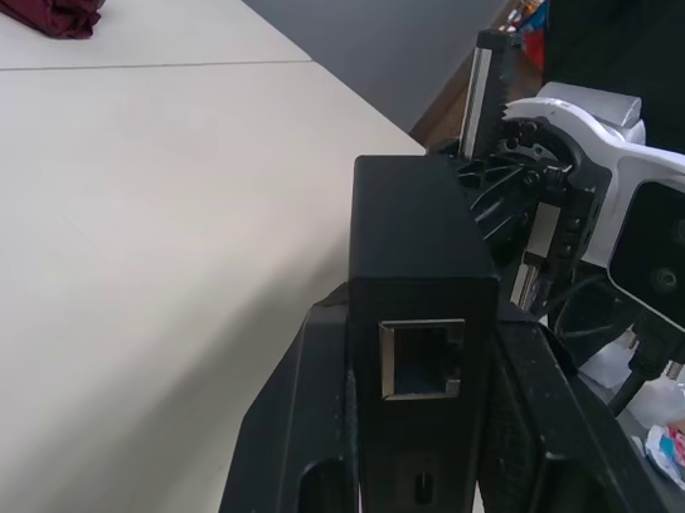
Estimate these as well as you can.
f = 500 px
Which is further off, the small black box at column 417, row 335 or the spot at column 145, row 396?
the spot at column 145, row 396

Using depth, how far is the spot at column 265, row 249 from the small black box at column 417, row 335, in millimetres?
229 millimetres

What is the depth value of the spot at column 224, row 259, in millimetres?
265 millimetres

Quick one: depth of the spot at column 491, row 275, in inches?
2.6 inches

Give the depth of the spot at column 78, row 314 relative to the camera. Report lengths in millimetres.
197 millimetres

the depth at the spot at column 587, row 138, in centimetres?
15.3 centimetres

